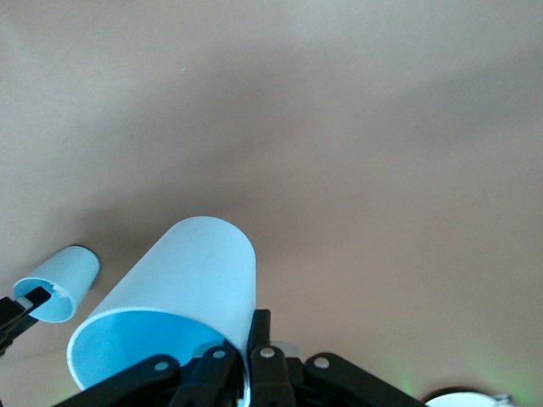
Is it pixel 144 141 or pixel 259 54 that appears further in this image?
pixel 144 141

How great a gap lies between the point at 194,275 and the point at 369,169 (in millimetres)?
294

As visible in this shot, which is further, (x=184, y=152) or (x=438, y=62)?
(x=184, y=152)

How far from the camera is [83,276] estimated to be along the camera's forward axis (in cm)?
43.7

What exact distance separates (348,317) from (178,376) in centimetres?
43.4

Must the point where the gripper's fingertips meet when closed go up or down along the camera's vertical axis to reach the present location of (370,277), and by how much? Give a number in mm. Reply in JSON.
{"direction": "down", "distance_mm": 43}

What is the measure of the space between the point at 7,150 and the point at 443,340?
2.203ft

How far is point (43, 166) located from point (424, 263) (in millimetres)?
516

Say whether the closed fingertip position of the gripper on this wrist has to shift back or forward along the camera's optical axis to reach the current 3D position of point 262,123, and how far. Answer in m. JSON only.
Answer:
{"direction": "forward", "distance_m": 0.207}

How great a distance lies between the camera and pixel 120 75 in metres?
0.356

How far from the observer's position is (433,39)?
0.319m

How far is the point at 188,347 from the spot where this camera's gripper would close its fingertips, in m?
0.051

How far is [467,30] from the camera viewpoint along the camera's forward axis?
1.026 ft

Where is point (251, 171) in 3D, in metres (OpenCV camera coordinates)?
(-0.027, -0.040, 0.399)

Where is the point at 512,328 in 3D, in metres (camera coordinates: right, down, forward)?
(0.359, 0.186, 0.489)

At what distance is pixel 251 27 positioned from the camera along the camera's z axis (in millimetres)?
325

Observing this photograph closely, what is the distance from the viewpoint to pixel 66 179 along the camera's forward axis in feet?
1.384

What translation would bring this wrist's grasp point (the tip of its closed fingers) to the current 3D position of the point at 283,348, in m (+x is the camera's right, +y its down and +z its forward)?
(0.024, 0.131, 0.272)

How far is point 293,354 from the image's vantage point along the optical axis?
0.422 meters

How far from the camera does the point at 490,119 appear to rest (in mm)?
350

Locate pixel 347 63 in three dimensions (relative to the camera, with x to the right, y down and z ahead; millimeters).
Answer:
(75, -145, 335)

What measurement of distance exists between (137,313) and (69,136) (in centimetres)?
30.7

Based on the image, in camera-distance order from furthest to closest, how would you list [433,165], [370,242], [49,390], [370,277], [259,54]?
[49,390] > [370,277] > [370,242] > [433,165] > [259,54]

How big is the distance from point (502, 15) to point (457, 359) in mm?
494

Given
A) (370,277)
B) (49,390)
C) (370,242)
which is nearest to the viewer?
(370,242)

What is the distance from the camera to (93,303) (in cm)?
52.8

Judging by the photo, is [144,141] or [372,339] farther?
[372,339]
